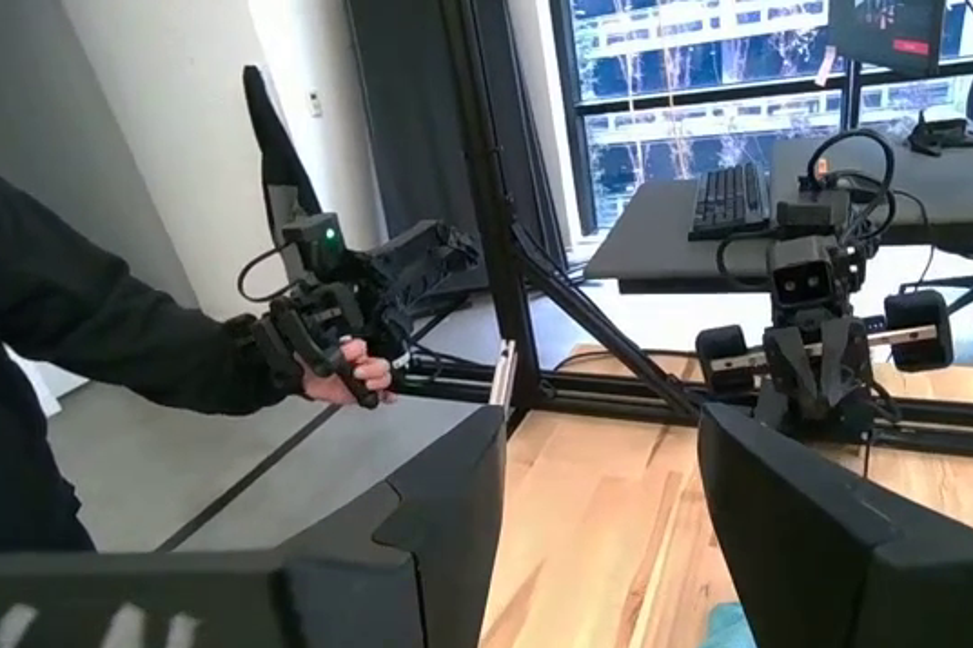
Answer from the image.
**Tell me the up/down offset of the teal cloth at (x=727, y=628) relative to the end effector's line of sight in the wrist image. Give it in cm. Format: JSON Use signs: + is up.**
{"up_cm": -31.9}

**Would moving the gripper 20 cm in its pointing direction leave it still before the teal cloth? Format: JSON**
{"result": true}

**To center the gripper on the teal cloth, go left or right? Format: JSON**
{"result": "right"}

